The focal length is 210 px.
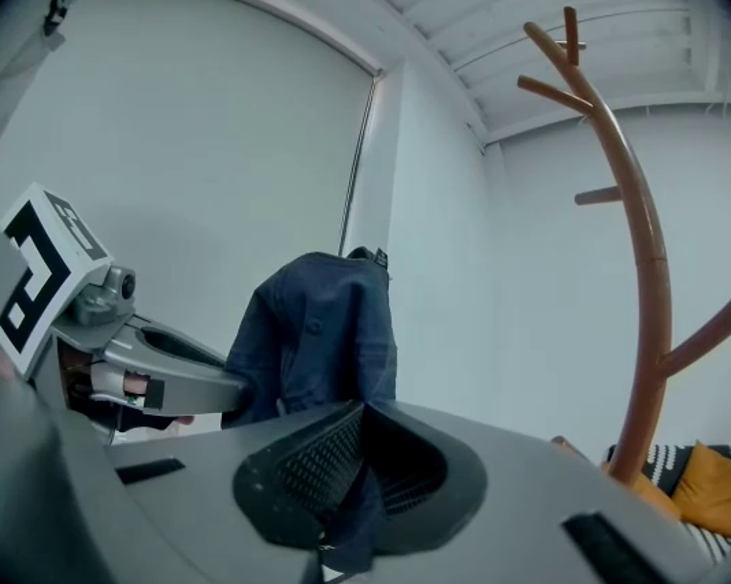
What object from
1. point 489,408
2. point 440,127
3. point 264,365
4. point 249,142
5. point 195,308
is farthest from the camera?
point 489,408

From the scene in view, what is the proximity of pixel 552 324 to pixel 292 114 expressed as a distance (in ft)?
5.58

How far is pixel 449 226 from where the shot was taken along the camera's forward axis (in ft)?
2.87

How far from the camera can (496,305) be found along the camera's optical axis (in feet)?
4.14

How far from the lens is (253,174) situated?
0.58 meters

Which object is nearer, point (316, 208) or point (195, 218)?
point (195, 218)

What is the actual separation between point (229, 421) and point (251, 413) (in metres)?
0.02

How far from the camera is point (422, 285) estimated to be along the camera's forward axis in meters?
0.70

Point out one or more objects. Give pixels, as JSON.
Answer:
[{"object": "coat stand", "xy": [646, 259]}]

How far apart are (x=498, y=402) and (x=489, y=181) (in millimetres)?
1635

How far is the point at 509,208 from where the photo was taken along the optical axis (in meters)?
1.28

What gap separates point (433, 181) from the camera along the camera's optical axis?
811 mm

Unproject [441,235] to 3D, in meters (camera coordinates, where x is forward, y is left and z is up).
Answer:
(0.819, -0.315, 0.235)

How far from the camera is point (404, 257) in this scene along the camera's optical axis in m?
0.65

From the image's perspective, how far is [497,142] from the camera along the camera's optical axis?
1.36 meters

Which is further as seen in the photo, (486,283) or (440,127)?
(486,283)

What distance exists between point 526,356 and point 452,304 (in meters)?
0.74

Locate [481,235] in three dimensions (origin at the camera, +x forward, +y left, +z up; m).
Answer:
(1.155, -0.708, 0.349)
